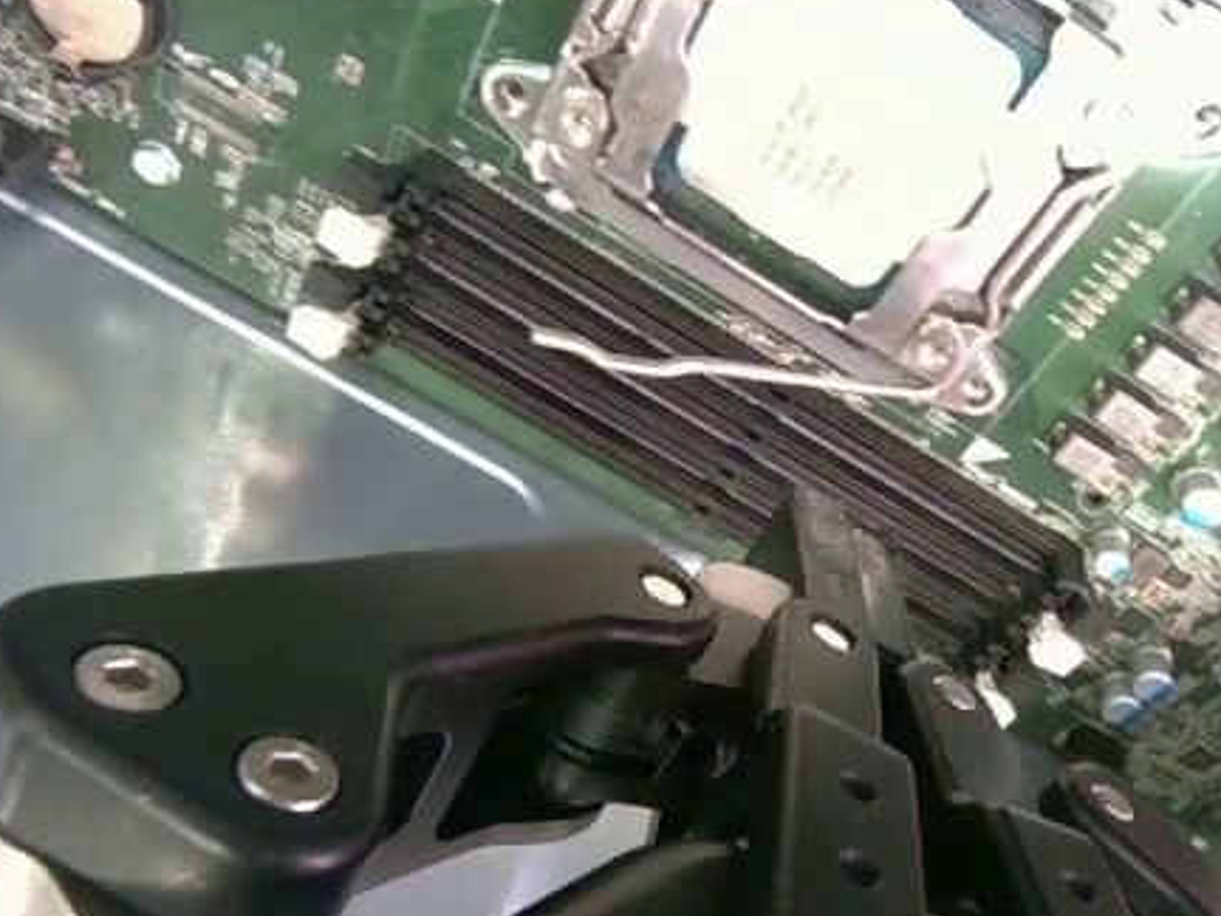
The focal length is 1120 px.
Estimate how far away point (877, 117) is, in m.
0.170
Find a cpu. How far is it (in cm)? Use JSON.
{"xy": [835, 100], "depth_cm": 16.9}
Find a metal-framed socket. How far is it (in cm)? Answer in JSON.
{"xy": [575, 117], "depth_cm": 18.0}
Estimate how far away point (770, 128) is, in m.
0.174
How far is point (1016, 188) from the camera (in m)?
0.175
